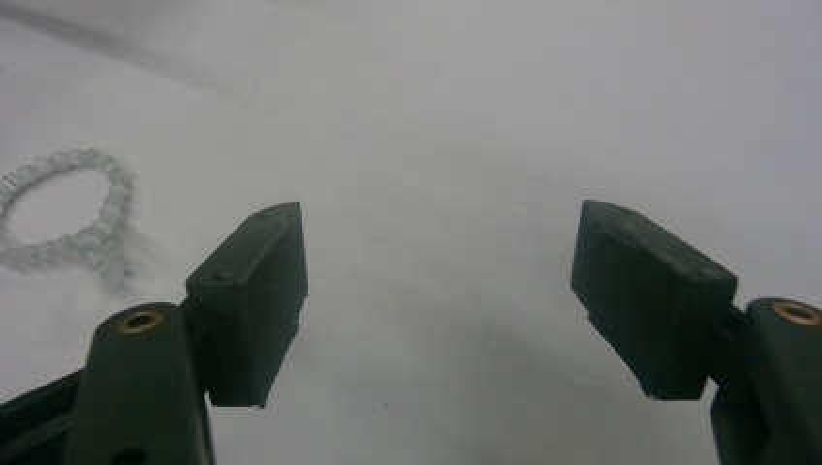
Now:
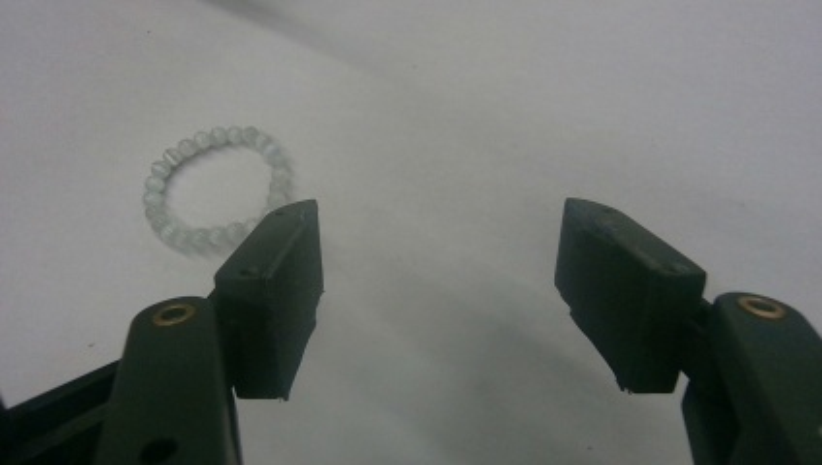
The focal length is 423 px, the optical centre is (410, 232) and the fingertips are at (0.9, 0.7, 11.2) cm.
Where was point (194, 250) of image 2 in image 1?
[29, 267]
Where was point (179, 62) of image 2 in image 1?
[28, 96]
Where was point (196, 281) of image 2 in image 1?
[39, 297]
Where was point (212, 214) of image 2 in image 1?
[49, 231]
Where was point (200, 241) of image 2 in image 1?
[31, 256]
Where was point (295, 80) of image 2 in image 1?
[142, 104]
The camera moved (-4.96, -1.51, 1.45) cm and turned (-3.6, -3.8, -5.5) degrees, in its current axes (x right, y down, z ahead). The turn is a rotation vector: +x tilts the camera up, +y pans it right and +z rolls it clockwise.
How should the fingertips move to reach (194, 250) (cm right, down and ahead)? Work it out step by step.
Same point in image 1: (29, 267)
Lens distortion: small
With the camera's turn undone = (29, 267) rotated by (3.6, 3.8, 5.5) degrees = (77, 206)
Parallax in x = 77 - 194 = -117 px
Pixels from centre = 77 - 410 = -333 px
Depth = (focal length · move right - pixels from centre · move ahead) / parallax = (423 · (-4.96) - (-333) · 1.45) / (-117) = (-2098.08 - (-482.85)) / (-117) = -1615.23 / (-117) = 13.8 cm
Right of the camera = (x - centre x) · depth / focal length = (194 - 410) · 13.8 / 423 = -7.0 cm
Down from the camera = (y - centre y) · depth / focal length = (250 - 232) · 13.8 / 423 = 0.6 cm
From the fingertips = (right, down, depth) - fingertips = (-7.0, 0.6, 13.8) - (0.9, 0.7, 11.2) = (-7.9, -0.1, 2.6) cm
If I closed now, would that point be between the fingertips? no
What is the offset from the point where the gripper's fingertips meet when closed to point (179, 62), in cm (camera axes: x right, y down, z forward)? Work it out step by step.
Same point in image 1: (28, 96)
Lens distortion: small
With the camera's turn undone = (28, 96) rotated by (3.6, 3.8, 5.5) degrees = (83, 40)
Parallax in x = 83 - 179 = -96 px
Pixels from centre = 83 - 410 = -327 px
Depth = (focal length · move right - pixels from centre · move ahead) / parallax = (423 · (-4.96) - (-327) · 1.45) / (-96) = (-2098.08 - (-474.15)) / (-96) = -1623.93 / (-96) = 16.9 cm
Right of the camera = (x - centre x) · depth / focal length = (179 - 410) · 16.9 / 423 = -9.2 cm
Down from the camera = (y - centre y) · depth / focal length = (62 - 232) · 16.9 / 423 = -6.8 cm
From the fingertips = (right, down, depth) - fingertips = (-9.2, -6.8, 16.9) - (0.9, 0.7, 11.2) = (-10.1, -7.5, 5.7) cm
If I closed now, would that point be between the fingertips? no
